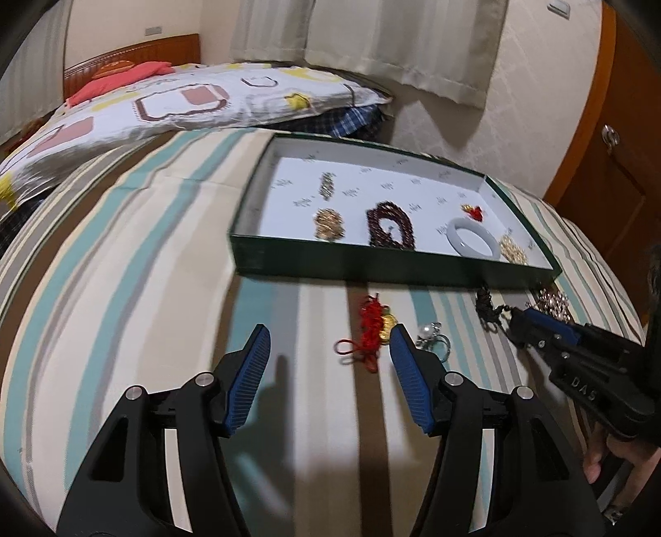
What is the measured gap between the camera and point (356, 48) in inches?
29.12

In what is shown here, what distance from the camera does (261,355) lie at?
0.306 feet

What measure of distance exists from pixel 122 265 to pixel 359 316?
191 mm

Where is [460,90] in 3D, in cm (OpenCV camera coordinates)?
(42.7, -58.2, 61.2)

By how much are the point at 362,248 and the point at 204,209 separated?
15.6 centimetres

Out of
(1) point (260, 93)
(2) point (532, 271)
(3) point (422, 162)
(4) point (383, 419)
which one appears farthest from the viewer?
(1) point (260, 93)

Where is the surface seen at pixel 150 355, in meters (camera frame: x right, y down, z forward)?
(-0.108, 0.053, 0.119)

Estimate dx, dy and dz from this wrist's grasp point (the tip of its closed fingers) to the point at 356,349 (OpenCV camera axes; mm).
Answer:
(16, 16, 19)

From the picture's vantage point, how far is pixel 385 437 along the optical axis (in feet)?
0.371

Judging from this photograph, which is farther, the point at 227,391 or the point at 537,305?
the point at 537,305

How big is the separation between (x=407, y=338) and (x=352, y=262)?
79 millimetres

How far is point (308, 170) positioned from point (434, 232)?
16.5 centimetres

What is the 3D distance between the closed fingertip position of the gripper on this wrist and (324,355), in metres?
0.022

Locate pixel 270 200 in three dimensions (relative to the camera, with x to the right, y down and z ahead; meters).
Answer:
(-0.059, -0.065, 0.240)

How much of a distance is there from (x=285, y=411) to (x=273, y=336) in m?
0.046

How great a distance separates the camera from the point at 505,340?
16.9cm

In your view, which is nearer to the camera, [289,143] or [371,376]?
[371,376]

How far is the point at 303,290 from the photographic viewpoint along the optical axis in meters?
0.175

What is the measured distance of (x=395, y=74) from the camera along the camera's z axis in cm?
75.1

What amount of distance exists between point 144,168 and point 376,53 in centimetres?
90.1

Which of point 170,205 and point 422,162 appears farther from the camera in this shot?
point 422,162

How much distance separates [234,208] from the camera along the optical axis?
22.4 cm

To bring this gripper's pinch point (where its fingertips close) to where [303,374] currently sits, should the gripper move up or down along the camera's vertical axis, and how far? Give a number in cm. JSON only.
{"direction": "down", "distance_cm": 2.5}

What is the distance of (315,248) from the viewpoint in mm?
160

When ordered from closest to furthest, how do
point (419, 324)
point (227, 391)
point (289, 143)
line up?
1. point (227, 391)
2. point (419, 324)
3. point (289, 143)

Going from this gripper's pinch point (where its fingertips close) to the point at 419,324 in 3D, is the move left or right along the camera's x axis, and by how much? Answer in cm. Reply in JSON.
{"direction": "right", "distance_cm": 6.3}

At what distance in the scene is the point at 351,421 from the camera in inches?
4.66
